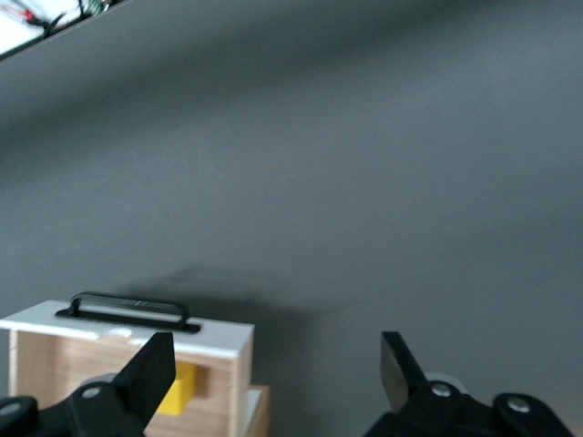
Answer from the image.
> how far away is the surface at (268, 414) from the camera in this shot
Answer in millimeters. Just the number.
620
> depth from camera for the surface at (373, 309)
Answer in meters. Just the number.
0.573
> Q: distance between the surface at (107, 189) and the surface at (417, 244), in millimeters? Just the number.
513
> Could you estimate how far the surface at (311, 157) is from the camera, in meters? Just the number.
0.541
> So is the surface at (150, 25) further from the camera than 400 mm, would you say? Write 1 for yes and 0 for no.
1
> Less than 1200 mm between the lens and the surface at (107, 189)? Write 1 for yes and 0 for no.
1
